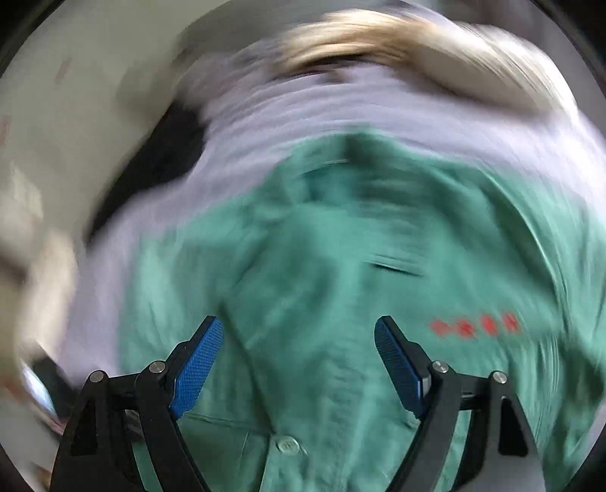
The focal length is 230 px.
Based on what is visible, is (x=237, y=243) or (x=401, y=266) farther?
(x=237, y=243)

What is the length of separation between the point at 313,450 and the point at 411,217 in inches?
7.15

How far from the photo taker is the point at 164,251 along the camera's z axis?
25.0 cm

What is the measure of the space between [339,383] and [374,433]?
4.2 centimetres

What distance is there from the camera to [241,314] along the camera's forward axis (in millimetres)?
181

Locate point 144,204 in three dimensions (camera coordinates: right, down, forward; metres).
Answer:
(-0.268, -0.093, 0.332)

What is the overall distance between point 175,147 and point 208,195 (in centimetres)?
19.0

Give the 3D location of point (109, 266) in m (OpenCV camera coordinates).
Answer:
(-0.310, 0.014, 0.288)

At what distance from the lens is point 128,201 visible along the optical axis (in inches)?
14.29

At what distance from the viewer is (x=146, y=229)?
0.987 feet

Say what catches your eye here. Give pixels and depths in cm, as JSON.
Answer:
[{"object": "small button", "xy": [288, 445], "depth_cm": 11.8}]

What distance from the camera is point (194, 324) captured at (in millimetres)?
192

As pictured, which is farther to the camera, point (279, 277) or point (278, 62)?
point (278, 62)

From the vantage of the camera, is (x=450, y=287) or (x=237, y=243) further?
(x=237, y=243)

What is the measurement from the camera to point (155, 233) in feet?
0.950

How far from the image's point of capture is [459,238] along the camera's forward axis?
0.467 ft

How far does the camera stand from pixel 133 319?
218 mm

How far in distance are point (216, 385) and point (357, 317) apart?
0.122 m
